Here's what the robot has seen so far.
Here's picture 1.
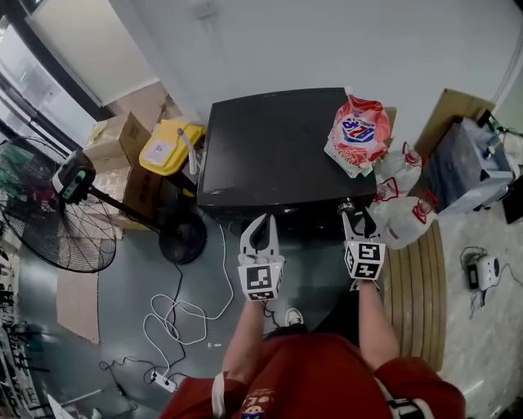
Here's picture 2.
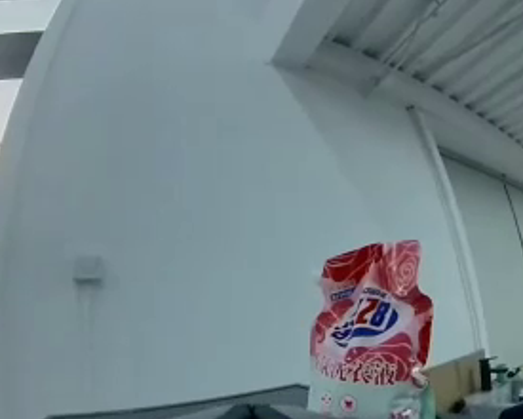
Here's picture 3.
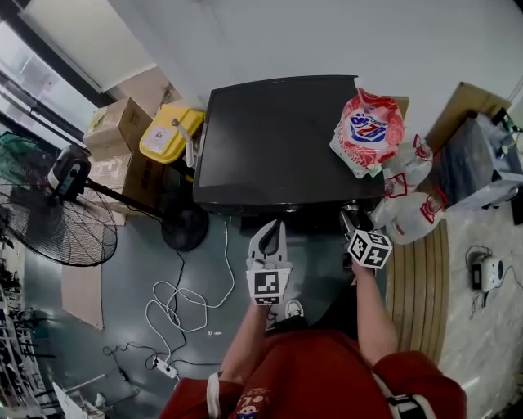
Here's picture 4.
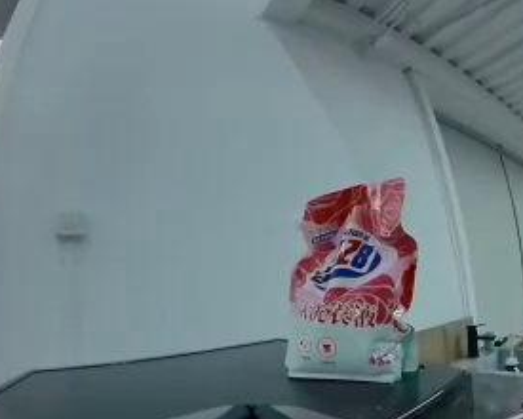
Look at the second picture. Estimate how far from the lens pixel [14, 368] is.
approx. 609 mm
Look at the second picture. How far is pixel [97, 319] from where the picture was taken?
approx. 778 mm
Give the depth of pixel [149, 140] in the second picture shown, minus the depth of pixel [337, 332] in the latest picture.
810 mm
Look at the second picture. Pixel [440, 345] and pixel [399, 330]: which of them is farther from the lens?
pixel [440, 345]
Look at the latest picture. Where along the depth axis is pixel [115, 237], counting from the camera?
approx. 863 mm
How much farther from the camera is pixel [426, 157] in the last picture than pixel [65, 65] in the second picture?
645 mm
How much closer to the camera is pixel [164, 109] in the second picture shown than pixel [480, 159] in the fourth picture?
1398 mm
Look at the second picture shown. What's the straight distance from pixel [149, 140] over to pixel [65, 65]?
approx. 584 mm
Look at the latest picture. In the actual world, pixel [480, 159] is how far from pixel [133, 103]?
approx. 3115 mm
